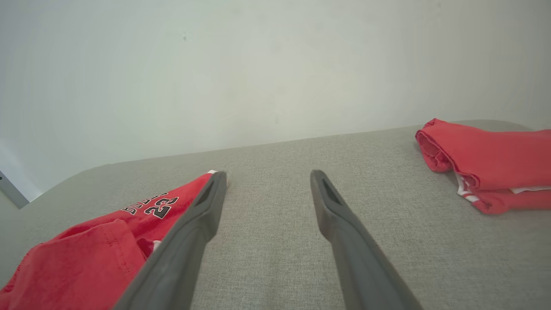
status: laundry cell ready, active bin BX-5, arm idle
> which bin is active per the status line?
The active bin is BX-5.
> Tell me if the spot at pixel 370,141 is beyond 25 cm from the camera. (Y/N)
Y
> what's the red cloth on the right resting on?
It's resting on a grey fabric-like surface.
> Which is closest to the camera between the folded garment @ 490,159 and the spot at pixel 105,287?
the spot at pixel 105,287
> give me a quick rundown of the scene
Two red garments lie on a grey surface in front of a pale wall, one at the left and one folded at the right. The left one has dark lettering or numbers with a light outline. Two dark gripper fingers reach in from the bottom, with nothing held between them.
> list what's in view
two red garments, grey surface, pale wall, gripper fingers
